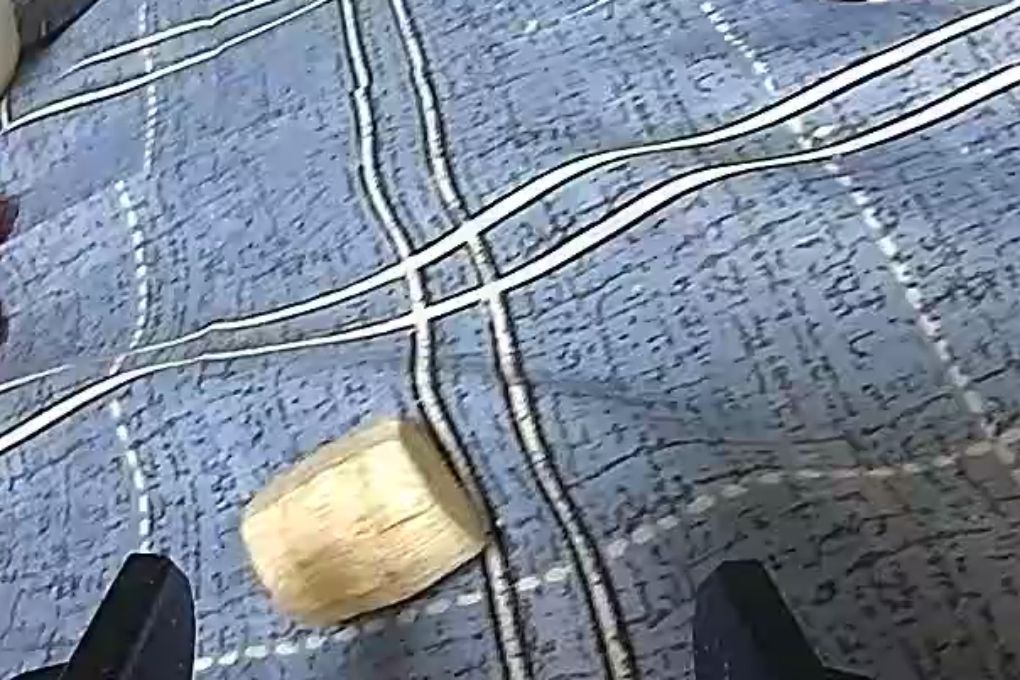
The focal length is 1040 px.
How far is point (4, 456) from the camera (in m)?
0.232
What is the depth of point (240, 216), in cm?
25.1
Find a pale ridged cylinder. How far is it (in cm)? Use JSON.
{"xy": [363, 527], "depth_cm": 15.4}
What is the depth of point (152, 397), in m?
0.218
